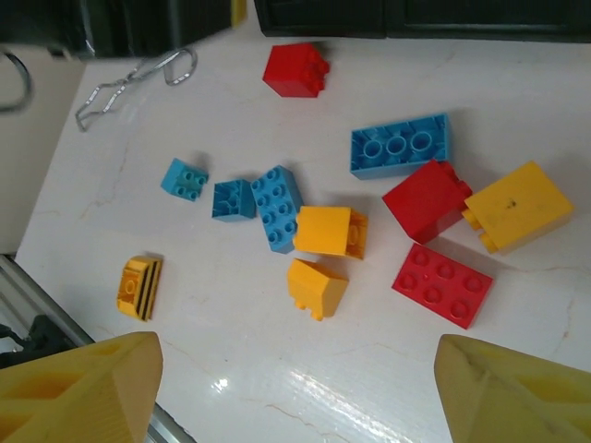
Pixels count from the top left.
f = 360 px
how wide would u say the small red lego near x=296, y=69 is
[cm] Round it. Approximately 5 centimeters
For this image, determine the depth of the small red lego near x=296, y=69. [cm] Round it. Approximately 29 centimeters
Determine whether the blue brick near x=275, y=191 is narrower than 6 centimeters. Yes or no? Yes
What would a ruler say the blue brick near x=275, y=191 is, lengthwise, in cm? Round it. Approximately 7 centimeters
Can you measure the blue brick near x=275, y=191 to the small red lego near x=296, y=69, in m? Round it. Approximately 0.10 meters
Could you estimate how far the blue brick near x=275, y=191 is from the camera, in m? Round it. Approximately 0.29 meters
